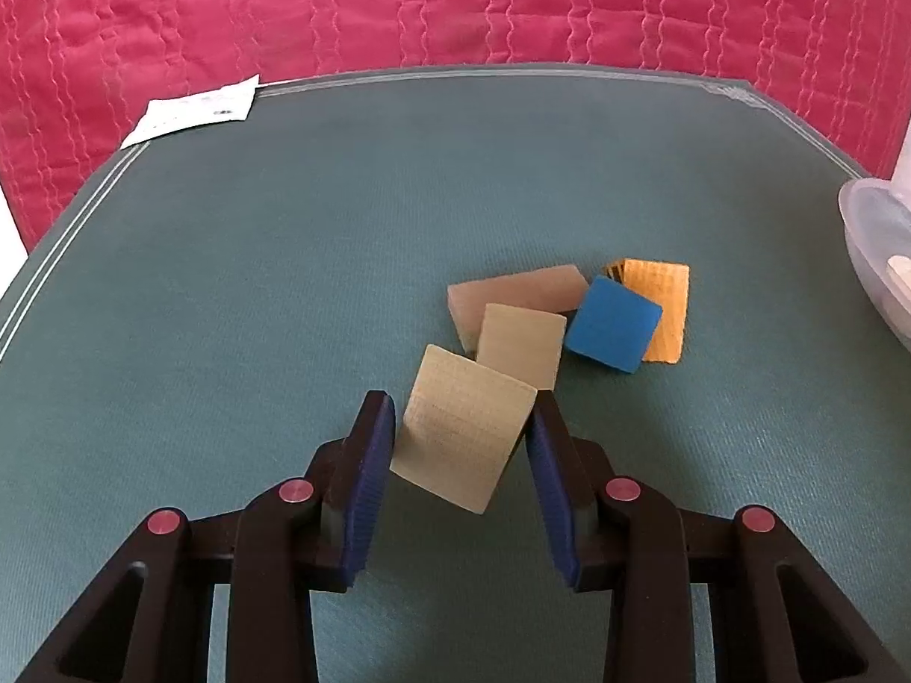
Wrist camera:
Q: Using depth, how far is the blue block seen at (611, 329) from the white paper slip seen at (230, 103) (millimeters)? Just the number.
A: 428
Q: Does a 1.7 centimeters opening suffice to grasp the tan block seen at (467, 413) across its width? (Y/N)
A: N
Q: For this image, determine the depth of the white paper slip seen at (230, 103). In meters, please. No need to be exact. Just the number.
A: 0.40
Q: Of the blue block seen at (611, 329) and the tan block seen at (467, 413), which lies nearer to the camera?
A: tan block
